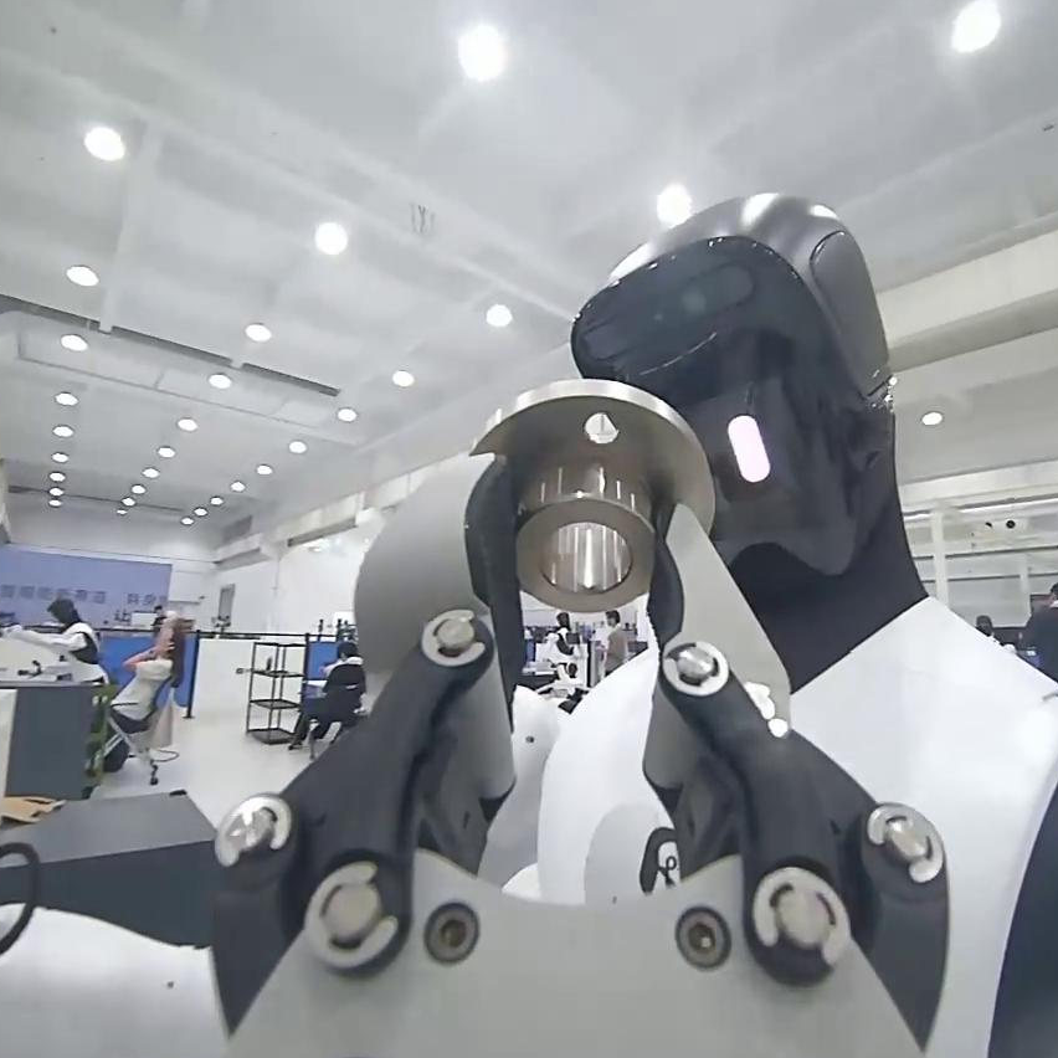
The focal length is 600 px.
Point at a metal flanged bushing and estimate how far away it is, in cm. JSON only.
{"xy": [600, 456], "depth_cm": 13.5}
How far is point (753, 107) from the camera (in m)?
3.520
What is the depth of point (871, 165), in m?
3.841
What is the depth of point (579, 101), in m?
3.562
